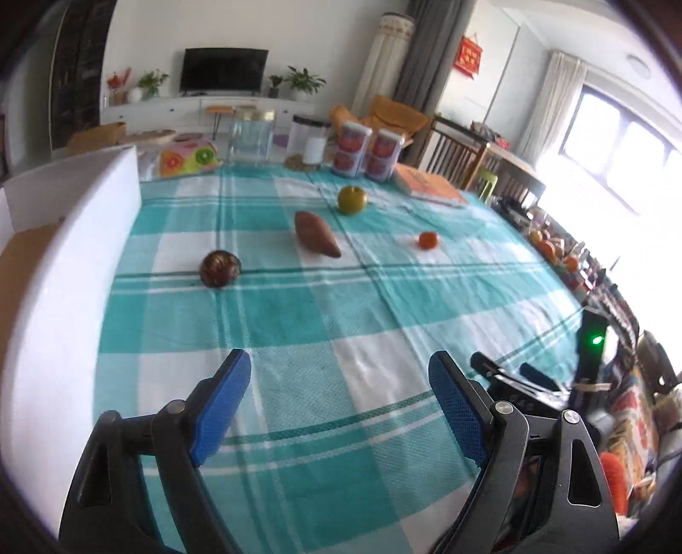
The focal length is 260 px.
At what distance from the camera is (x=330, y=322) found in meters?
0.257

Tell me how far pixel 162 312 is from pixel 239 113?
380 mm

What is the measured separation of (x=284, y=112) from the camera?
221.7 centimetres

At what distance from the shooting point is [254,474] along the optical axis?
0.459 ft

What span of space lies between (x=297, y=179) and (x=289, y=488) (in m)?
0.481

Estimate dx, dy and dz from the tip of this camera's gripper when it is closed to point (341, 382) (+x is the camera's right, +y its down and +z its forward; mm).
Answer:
(4, 51, 82)

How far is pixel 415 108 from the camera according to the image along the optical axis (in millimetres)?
2083

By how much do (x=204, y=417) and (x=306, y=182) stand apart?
0.473m

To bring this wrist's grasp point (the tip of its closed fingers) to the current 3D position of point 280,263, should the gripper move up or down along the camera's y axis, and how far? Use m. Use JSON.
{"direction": "up", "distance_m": 0.057}

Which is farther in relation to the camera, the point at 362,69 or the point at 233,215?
the point at 362,69

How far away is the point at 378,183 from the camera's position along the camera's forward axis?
57.7 centimetres

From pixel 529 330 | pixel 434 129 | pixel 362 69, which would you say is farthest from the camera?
pixel 362 69

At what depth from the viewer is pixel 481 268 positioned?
1.400 feet

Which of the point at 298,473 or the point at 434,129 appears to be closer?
the point at 298,473

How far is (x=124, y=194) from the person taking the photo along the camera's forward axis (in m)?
0.233

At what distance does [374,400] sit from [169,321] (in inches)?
7.69

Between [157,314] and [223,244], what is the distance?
0.405 ft

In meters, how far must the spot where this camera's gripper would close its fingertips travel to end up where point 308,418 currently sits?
0.091

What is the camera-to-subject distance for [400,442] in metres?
0.182

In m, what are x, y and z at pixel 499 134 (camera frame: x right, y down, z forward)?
(1.956, -1.787, 2.359)

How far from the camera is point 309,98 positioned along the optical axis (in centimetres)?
229.4

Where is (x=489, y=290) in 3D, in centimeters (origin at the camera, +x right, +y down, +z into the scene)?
(25.1, 1.4, 38.3)

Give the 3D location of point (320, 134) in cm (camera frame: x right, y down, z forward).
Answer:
(-3.4, -30.0, 47.7)

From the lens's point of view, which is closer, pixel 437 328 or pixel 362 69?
pixel 437 328

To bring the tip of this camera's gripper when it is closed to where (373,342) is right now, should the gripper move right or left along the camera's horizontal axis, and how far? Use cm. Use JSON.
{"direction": "right", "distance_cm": 3.5}

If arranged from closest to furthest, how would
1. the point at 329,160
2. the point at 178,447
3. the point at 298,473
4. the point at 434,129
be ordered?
the point at 178,447, the point at 298,473, the point at 329,160, the point at 434,129
